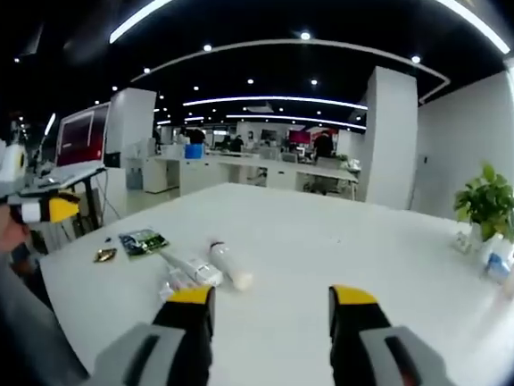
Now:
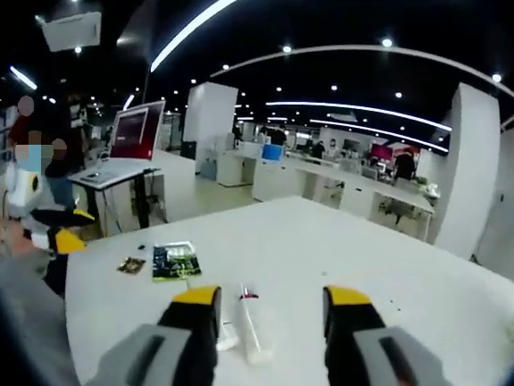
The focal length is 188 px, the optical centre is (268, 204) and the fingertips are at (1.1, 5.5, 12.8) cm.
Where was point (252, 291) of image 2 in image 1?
[219, 240]
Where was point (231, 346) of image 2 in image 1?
[216, 284]
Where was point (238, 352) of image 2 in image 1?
[224, 288]
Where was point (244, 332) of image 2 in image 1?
[223, 268]
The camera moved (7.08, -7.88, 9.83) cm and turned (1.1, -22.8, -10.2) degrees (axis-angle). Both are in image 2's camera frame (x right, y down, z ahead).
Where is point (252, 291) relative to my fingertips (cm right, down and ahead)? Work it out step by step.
Same point in image 1: (219, 240)
Lens distortion: too large to triangulate
Estimated depth ≈ 36.0 cm
Right of the camera ≈ -3.2 cm
Down from the camera ≈ 18.2 cm
From the fingertips = (right, down, depth) − fingertips = (-3.2, 18.2, 36.0) − (1.1, 5.5, 12.8) = (-4.3, 12.7, 23.2) cm
Between the fingers? no
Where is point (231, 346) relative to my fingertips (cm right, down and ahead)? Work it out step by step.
Same point in image 1: (216, 284)
Lens distortion: too large to triangulate
Estimated depth ≈ 22.3 cm
Right of the camera ≈ -5.7 cm
Down from the camera ≈ 21.8 cm
From the fingertips = (right, down, depth) − fingertips = (-5.7, 21.8, 22.3) − (1.1, 5.5, 12.8) = (-6.8, 16.3, 9.5) cm
Between the fingers? no
